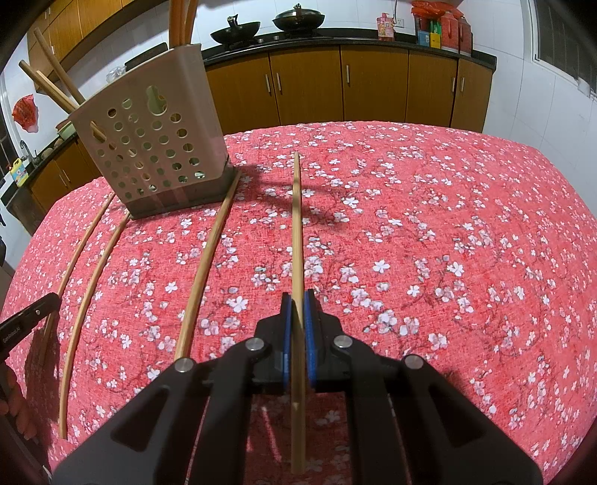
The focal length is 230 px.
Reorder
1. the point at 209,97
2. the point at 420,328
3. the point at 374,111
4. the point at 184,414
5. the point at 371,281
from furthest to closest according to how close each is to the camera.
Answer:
the point at 374,111, the point at 209,97, the point at 371,281, the point at 420,328, the point at 184,414

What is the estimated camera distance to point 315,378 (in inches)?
2.44

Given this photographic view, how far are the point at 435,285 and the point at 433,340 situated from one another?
36 millimetres

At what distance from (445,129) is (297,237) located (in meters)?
0.32

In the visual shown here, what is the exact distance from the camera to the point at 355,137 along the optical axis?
260 mm

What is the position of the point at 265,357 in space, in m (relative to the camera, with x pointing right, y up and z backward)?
(-0.011, -0.038, -0.070)

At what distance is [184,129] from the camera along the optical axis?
14.6 cm

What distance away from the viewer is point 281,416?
0.09 m

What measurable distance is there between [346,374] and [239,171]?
216 millimetres

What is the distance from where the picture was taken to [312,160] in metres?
0.23

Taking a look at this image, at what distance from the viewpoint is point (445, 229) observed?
151mm

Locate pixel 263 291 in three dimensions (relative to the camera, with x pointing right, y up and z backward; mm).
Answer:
(-21, -30, -138)

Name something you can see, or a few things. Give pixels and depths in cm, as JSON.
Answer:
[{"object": "table stand wooden cabinets", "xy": [309, 86], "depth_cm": 103.9}]

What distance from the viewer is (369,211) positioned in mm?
173

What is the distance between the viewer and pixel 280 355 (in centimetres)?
7.0

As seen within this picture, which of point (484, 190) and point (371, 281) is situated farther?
point (484, 190)

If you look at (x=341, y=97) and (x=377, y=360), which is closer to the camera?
(x=377, y=360)

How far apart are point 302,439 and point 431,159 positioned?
0.926ft
